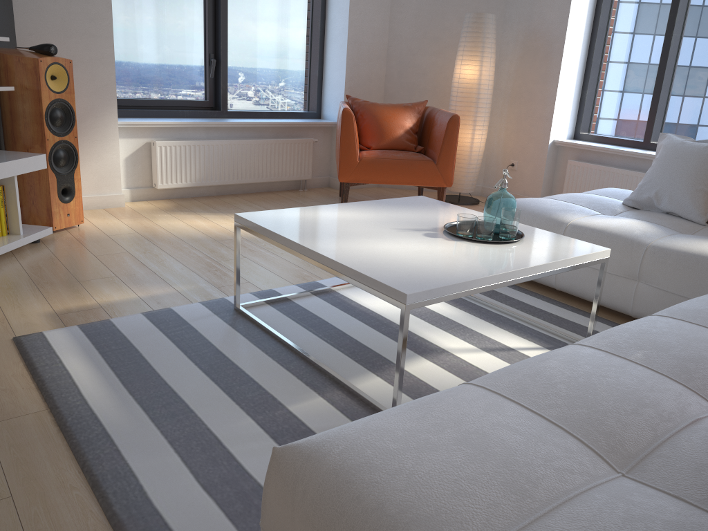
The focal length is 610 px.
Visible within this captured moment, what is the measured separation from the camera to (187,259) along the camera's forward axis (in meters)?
3.38

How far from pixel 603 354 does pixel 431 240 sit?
0.96 m

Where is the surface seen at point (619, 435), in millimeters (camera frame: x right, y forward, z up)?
(510, 1177, -327)

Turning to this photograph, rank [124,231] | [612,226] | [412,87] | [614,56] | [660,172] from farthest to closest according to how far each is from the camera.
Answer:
[412,87] > [614,56] > [124,231] > [660,172] > [612,226]

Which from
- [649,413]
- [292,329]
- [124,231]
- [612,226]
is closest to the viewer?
[649,413]

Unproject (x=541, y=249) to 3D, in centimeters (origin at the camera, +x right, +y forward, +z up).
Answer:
(72, 235, 6)

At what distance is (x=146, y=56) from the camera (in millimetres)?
4719

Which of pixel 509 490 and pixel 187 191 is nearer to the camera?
pixel 509 490

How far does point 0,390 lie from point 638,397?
187cm

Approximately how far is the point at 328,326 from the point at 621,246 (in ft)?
4.55

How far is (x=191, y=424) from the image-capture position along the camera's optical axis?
6.04ft

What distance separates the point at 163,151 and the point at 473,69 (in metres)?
2.53

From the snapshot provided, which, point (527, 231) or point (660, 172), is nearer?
point (527, 231)

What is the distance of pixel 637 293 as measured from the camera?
276cm

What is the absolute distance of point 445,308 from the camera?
289 cm

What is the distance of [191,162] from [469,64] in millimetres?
2355

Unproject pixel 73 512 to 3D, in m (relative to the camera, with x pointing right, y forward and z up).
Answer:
(-0.68, 1.48, -0.60)

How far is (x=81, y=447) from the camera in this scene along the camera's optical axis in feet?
5.59

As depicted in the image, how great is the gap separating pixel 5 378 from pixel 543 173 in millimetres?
4354

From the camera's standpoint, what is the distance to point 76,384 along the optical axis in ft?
6.62

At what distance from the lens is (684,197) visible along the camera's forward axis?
3.12 metres

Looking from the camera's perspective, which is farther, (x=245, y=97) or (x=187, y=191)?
(x=245, y=97)

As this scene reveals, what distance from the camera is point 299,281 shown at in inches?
125
